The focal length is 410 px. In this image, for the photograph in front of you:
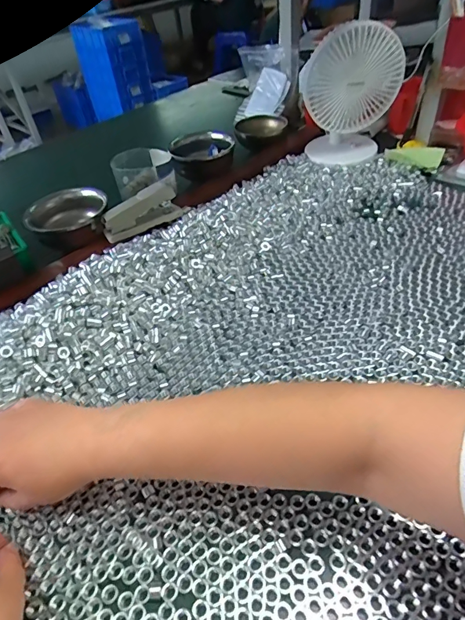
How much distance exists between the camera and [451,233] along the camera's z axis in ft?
1.87

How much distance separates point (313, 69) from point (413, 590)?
0.73 m

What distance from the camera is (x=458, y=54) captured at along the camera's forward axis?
0.70 meters

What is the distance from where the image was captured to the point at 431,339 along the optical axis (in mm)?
438

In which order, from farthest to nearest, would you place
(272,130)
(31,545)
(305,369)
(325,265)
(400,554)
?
(272,130) → (325,265) → (305,369) → (31,545) → (400,554)

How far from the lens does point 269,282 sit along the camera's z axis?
0.54 m

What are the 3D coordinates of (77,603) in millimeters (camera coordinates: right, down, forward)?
(-112, 213, 298)

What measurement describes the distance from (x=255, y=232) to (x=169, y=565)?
0.44 meters

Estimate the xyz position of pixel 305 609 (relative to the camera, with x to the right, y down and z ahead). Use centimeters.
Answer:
(5.0, 20.4, 28.0)

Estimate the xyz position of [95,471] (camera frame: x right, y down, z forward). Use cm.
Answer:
(-10.0, 11.9, 30.1)

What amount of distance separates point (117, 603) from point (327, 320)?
0.33 meters

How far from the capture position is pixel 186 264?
1.845 ft

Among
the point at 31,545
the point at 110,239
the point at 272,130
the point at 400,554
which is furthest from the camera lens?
the point at 272,130

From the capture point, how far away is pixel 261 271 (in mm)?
554

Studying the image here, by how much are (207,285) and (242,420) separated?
0.30 metres

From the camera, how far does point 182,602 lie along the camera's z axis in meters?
0.29

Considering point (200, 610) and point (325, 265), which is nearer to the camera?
point (200, 610)

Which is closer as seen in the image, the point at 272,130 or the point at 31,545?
the point at 31,545

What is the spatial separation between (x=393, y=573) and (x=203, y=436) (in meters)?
0.17

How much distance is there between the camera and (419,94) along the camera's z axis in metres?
0.76

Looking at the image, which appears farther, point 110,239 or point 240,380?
point 110,239

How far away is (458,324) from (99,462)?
386 mm

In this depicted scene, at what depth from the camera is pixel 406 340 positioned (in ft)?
1.45
